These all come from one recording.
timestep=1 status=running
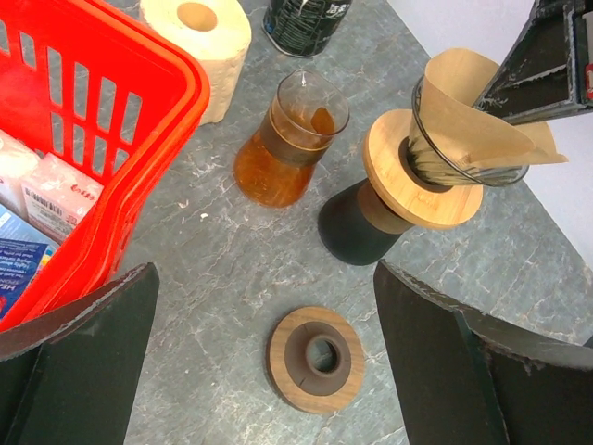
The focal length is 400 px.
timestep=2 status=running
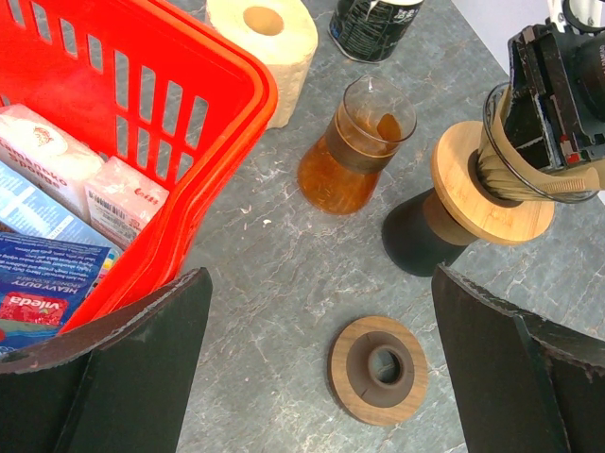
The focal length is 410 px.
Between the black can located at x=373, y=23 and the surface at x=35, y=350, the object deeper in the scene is the black can located at x=373, y=23.
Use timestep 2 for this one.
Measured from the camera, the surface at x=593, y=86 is 24.6 centimetres away.
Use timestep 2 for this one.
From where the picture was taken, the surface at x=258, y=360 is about 36.9 centimetres away.
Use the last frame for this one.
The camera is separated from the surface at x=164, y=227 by 14.6 centimetres.
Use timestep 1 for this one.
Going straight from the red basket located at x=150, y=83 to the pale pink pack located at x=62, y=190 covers 11.4 centimetres.
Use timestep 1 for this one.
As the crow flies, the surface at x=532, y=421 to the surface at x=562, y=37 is 27.4 centimetres.
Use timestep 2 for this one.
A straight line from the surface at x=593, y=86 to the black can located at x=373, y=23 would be 32.7 centimetres long.
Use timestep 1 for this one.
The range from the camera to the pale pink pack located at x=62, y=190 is 25.4 centimetres.
